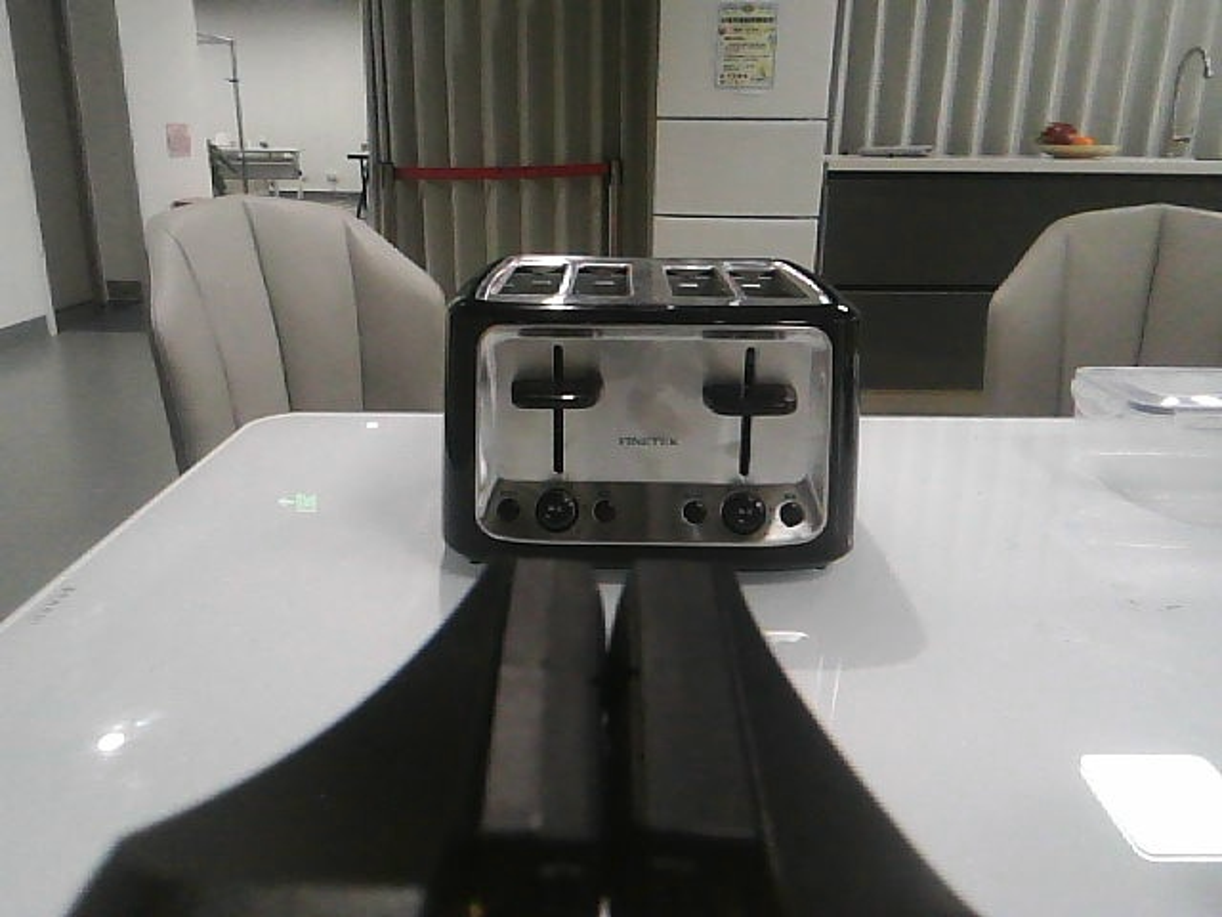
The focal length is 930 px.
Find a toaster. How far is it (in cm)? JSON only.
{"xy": [650, 430], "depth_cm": 56.9}
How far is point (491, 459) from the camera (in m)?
0.574
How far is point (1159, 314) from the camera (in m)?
1.622
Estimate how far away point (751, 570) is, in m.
0.591
